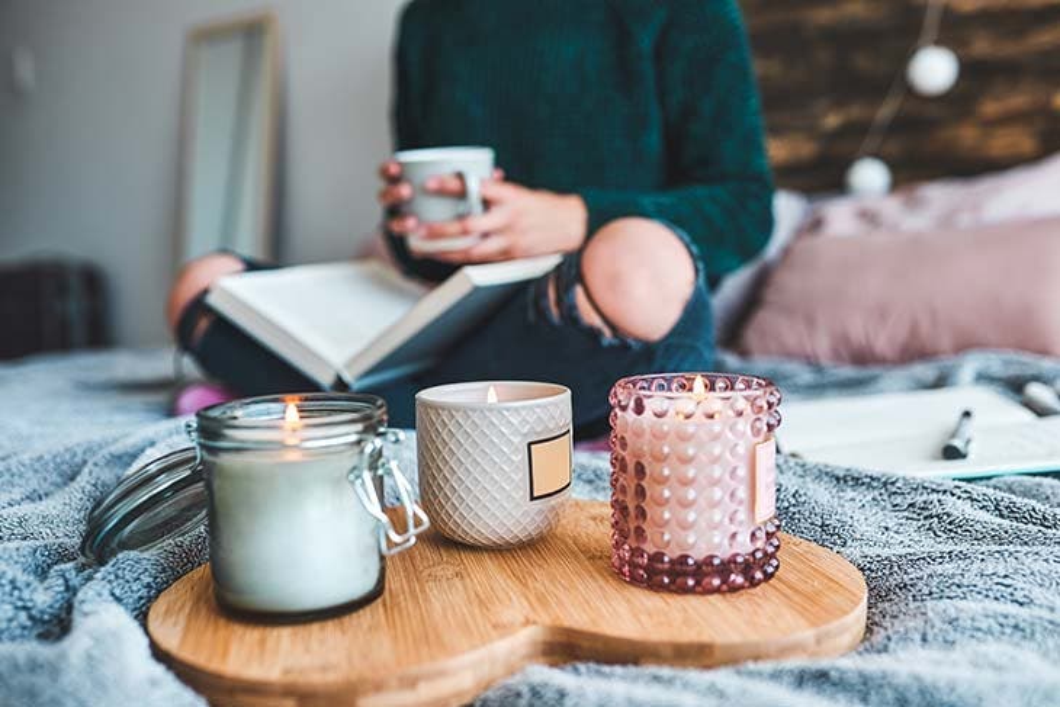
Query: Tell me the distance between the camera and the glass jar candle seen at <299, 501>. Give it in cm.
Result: 70.0 centimeters.
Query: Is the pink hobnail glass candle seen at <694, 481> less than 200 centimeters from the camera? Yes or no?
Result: Yes.
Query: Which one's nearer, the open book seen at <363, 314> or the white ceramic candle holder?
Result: The white ceramic candle holder.
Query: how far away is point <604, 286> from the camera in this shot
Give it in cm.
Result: 111.5 centimeters.
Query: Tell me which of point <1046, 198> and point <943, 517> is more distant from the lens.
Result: Point <1046, 198>.
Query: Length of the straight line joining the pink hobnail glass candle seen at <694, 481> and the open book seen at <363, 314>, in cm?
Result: 62.2 centimeters.
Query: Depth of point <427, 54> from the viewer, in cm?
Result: 167.1 centimeters.
